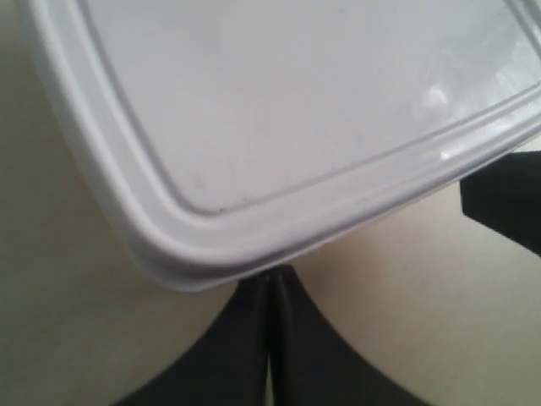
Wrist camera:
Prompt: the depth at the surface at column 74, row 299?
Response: 14.7 centimeters

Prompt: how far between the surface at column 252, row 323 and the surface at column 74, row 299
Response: 9.1 centimeters

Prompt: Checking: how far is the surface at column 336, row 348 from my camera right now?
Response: 7.6 centimeters

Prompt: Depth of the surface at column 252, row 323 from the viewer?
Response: 8.4 centimeters

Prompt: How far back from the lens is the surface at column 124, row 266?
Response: 15.5 centimeters

